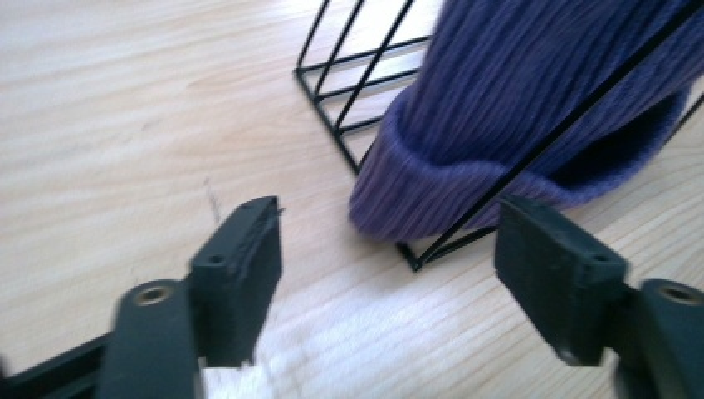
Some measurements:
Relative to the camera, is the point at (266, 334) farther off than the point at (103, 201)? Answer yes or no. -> No.
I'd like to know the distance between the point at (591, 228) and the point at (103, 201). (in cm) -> 26
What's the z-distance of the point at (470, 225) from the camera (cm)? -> 17
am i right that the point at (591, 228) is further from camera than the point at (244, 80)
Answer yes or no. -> No.
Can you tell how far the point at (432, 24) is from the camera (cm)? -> 29
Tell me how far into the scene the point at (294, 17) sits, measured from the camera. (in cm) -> 29
